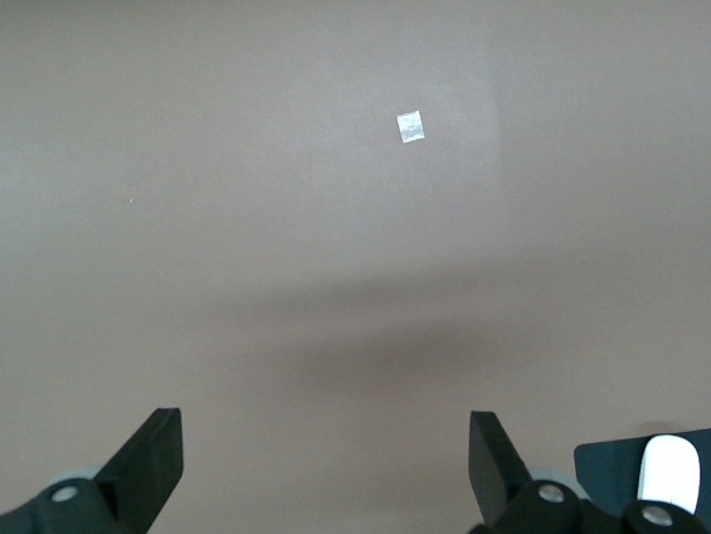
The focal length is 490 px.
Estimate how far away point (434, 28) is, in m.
0.51
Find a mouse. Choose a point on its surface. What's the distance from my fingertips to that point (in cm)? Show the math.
Where the fingertips would meet: at (326, 421), depth ≈ 16.4 cm
Mouse: at (668, 472), depth ≈ 52.3 cm
Ahead = object depth - fingertip depth = 52.3 - 16.4 = 35.9 cm
Right of the fingertips ≈ 34.7 cm
Down from the fingertips ≈ 19.3 cm
Total distance = √(ahead² + right² + down²) = √(35.9² + 34.7² + 19.3²) = 53.5 cm
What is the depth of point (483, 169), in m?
0.52
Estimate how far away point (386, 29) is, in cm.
51.4
